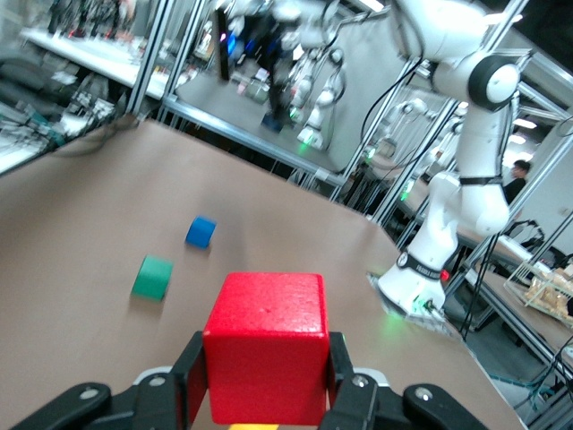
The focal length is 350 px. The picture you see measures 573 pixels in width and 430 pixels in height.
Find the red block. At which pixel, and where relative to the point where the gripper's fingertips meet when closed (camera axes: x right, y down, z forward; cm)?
(265, 354), offset (0.1, -1.1, -3.2)

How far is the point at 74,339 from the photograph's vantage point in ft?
1.529

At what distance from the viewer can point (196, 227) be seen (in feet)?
2.556

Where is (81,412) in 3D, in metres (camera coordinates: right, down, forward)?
(-0.059, 0.055, 0.097)

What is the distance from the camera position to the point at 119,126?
123.9cm

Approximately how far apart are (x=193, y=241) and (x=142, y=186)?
0.260m

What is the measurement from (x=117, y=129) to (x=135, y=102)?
0.217 metres

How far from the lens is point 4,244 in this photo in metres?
0.547

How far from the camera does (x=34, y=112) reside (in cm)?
93.4

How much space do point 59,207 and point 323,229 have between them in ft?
2.779

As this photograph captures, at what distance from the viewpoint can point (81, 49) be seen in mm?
2135

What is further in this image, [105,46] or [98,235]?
[105,46]

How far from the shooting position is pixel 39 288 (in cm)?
50.8

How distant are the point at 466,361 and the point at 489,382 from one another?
6.6 centimetres

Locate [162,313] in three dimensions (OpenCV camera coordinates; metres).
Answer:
(-0.212, 0.159, 0.578)

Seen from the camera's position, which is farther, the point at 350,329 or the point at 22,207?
the point at 350,329

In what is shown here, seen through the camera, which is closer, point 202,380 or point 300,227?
point 202,380

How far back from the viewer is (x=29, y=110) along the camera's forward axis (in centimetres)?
92.8
